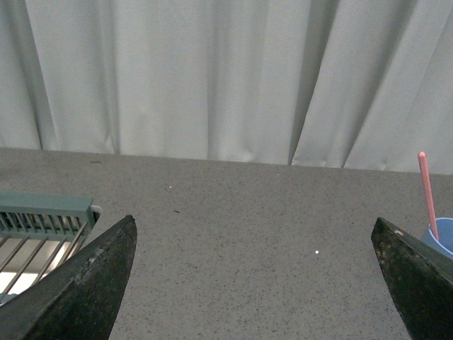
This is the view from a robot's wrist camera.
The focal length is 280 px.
the blue cup lateral offset (centimeters):
29.0 right
the blue cup range from camera (centimeters):
37.9
